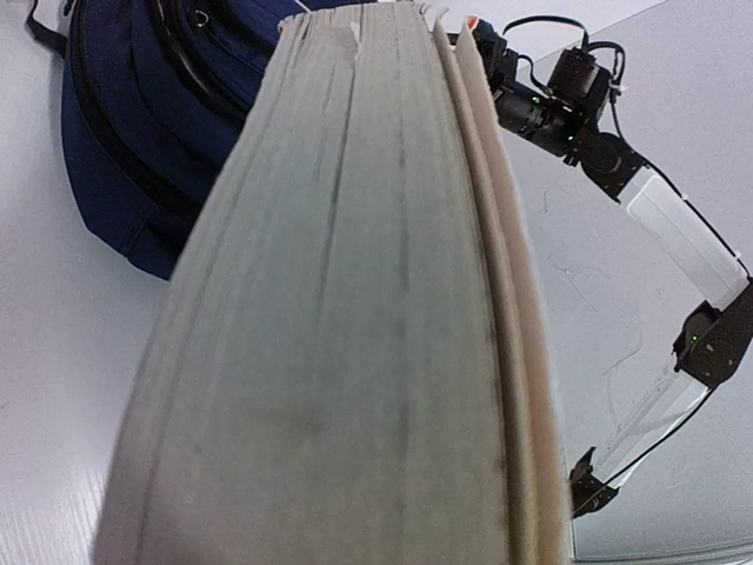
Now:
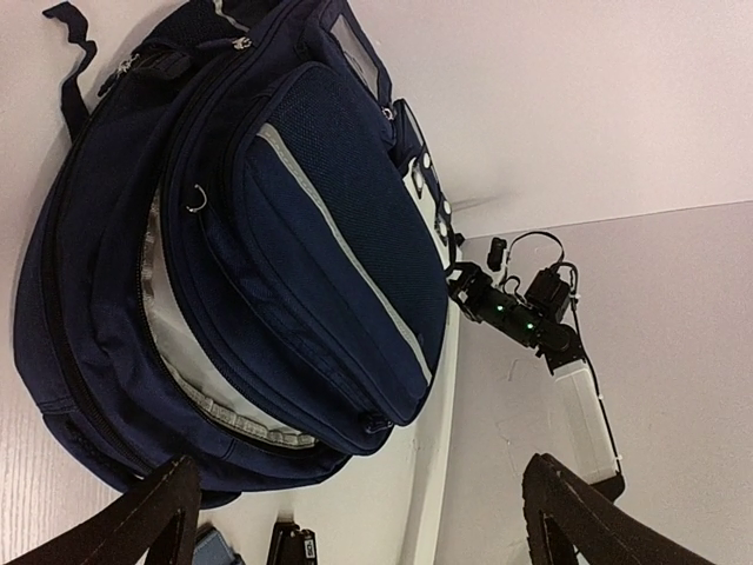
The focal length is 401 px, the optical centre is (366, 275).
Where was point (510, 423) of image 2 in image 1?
[561, 251]
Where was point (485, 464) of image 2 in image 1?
[551, 300]
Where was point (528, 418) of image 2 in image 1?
[577, 241]
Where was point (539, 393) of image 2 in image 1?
[579, 214]
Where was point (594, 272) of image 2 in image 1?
hidden
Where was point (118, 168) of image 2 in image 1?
[115, 23]
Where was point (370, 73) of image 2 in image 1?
out of view
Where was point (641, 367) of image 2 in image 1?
[667, 160]
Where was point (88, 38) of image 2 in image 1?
out of view
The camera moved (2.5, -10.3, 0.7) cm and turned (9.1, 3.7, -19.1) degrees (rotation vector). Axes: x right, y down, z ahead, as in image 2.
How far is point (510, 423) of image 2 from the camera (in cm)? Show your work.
In image 1: (561, 251)
Lens distortion: too large to triangulate
Depth by eye ≈ 70.4 cm
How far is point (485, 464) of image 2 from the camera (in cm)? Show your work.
In image 1: (551, 300)
Lens distortion: too large to triangulate
Depth by eye ≈ 69.6 cm
